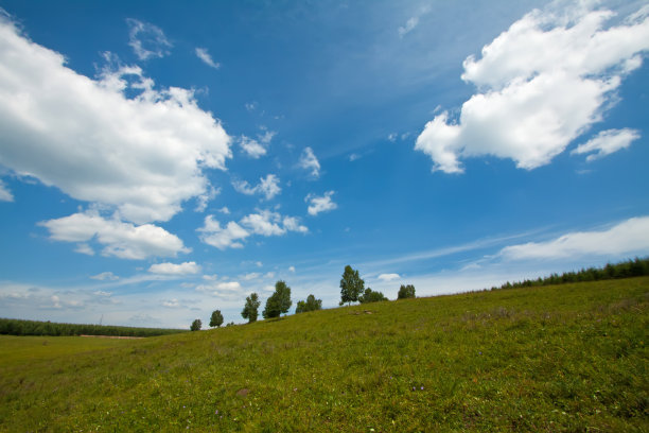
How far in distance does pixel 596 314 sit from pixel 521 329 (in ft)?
12.4

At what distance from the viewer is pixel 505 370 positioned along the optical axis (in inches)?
358

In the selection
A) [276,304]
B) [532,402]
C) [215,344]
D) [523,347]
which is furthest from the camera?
[276,304]

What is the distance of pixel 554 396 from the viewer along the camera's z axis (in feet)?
23.5

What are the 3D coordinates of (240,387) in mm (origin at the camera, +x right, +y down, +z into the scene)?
(-4105, 8339, 12109)

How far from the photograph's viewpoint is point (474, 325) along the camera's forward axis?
15.2m

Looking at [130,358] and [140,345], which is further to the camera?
[140,345]

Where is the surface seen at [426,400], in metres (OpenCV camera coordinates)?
(3.37, 6.06, 8.19)

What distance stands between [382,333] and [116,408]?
1592 cm

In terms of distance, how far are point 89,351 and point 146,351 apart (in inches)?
790

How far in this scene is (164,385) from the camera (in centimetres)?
1432

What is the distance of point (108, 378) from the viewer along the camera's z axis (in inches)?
730

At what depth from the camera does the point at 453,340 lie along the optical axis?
1342cm

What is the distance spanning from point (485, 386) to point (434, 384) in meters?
1.61

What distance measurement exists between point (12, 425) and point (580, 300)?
42306mm

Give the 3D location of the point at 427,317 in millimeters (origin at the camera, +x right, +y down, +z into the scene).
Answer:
(10303, 10092, 24781)

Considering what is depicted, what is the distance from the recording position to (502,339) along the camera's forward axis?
11977 millimetres

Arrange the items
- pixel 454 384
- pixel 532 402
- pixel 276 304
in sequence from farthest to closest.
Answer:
pixel 276 304
pixel 454 384
pixel 532 402

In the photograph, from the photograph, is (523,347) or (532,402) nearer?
(532,402)

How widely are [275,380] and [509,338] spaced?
1163cm

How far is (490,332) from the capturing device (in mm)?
13273

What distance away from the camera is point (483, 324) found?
15.2m
